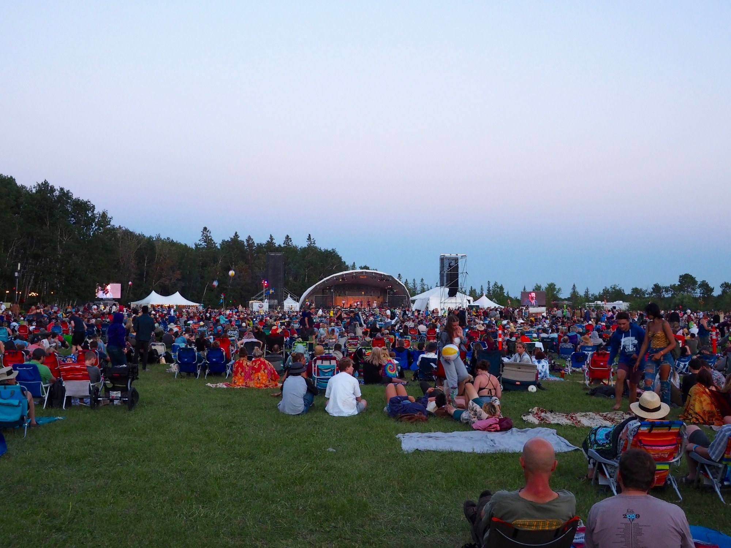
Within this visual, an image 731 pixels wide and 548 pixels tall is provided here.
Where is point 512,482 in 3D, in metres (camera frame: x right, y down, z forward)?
(1.22, 1.72, 4.97)

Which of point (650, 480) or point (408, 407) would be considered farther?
point (408, 407)

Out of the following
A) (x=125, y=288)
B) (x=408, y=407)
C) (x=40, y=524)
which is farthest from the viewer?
(x=125, y=288)

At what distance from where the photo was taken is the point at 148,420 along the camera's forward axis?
7.41 meters

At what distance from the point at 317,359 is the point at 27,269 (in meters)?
40.0

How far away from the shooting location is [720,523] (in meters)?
4.09

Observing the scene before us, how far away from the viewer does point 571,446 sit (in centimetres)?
615

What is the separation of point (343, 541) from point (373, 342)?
995cm

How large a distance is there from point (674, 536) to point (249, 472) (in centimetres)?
358

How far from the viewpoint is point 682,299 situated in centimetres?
4609

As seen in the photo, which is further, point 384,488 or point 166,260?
point 166,260

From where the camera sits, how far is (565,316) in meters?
29.2

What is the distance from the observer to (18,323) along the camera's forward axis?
1919cm

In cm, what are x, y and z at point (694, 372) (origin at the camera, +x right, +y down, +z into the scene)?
(455, 136, 830)

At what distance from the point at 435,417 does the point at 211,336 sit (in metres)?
11.5

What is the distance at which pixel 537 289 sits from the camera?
63.0 metres

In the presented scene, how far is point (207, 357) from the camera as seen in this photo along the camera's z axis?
12.1 m

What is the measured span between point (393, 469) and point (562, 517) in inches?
107

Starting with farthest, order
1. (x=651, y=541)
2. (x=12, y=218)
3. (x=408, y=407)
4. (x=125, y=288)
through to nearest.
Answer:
(x=125, y=288) > (x=12, y=218) > (x=408, y=407) > (x=651, y=541)

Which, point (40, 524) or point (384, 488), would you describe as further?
point (384, 488)

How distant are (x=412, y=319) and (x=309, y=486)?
2310cm

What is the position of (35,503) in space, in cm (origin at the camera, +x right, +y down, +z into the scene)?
(-243, 169, 444)

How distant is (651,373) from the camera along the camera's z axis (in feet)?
24.4
